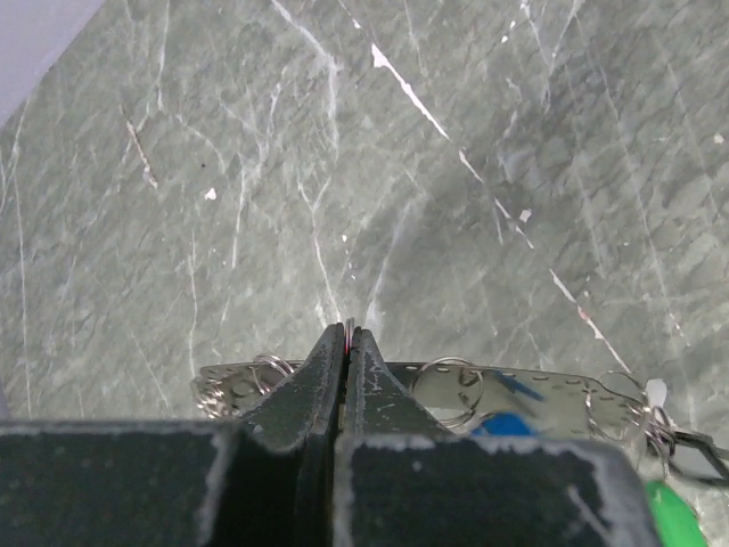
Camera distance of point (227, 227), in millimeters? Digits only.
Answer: 408
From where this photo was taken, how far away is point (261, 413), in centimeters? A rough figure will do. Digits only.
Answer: 8
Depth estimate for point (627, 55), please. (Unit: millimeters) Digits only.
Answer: 293
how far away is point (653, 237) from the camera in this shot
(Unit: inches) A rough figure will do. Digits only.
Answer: 11
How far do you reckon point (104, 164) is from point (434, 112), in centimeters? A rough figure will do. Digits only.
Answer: 33
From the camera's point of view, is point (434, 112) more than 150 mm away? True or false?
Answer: True
